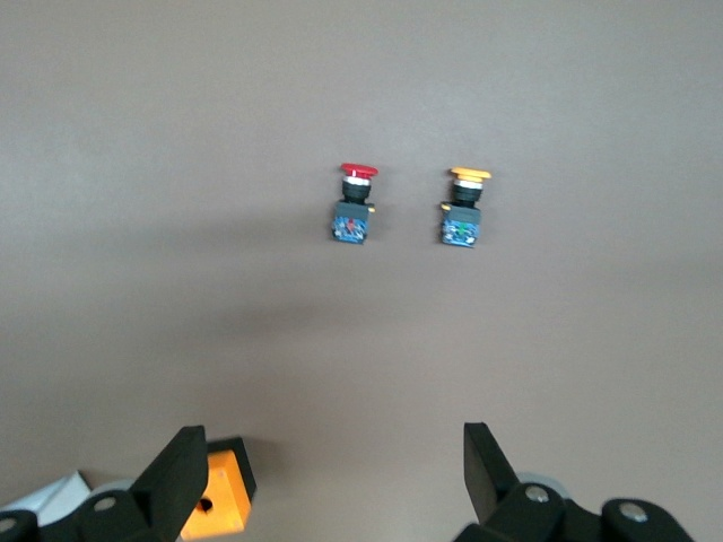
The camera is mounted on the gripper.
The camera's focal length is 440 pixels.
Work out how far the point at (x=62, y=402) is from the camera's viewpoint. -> About 51.5 cm
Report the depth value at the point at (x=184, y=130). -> About 44.6 cm
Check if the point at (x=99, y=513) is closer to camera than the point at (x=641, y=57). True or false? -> True
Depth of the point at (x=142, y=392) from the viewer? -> About 51.1 cm
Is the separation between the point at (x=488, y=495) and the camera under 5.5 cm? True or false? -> False
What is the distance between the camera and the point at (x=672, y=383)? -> About 50.0 cm
